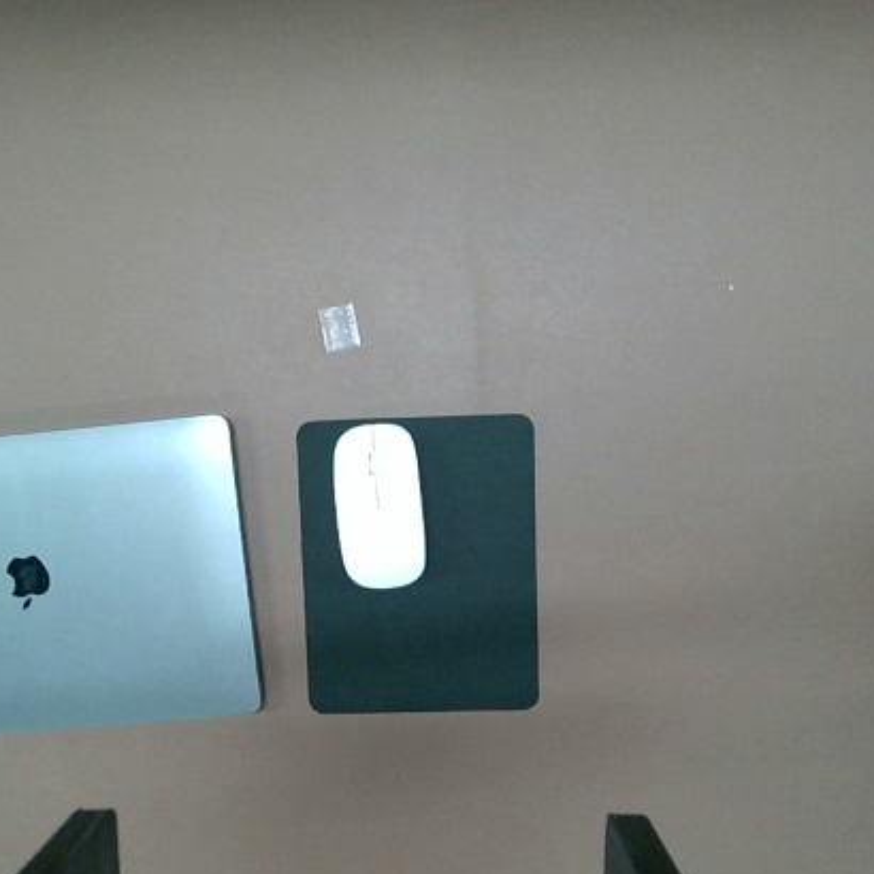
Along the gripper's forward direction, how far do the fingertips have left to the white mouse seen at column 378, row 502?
40.1 centimeters
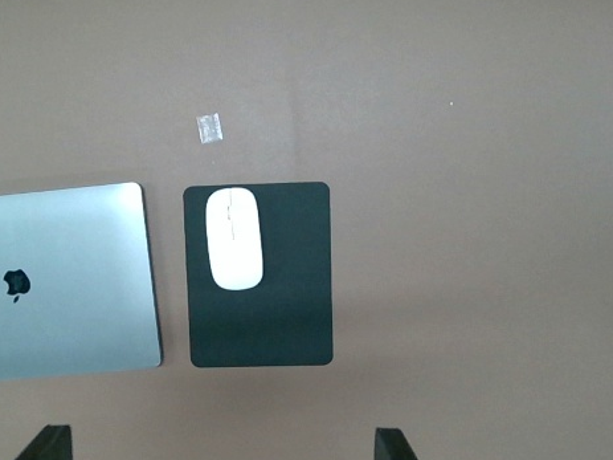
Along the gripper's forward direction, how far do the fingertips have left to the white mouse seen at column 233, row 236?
40.3 centimeters
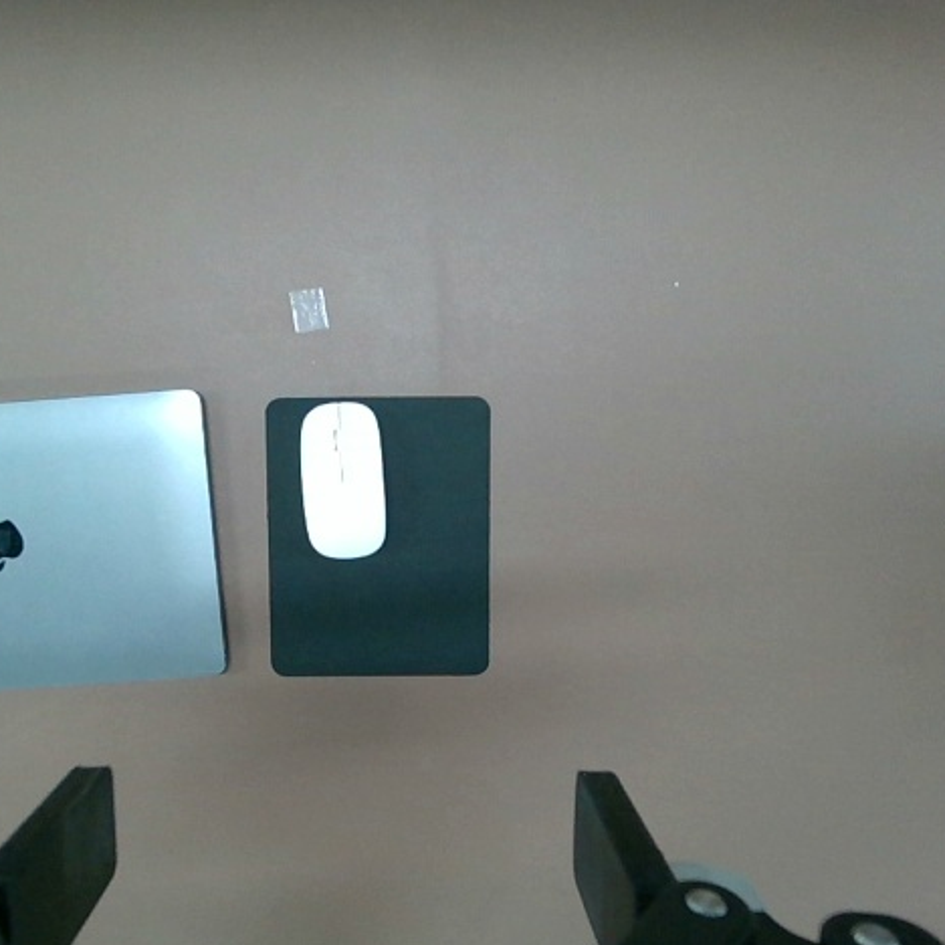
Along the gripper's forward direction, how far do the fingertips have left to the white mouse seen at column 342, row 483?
40.0 centimeters
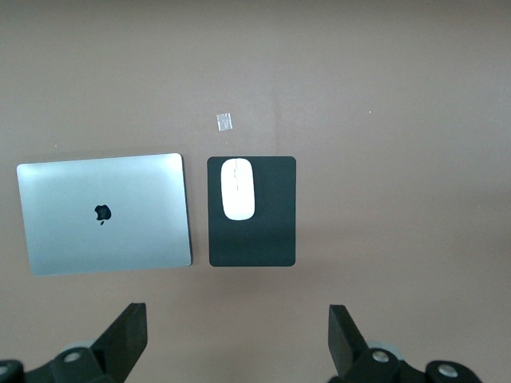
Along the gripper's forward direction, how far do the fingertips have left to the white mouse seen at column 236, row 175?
40.3 centimeters
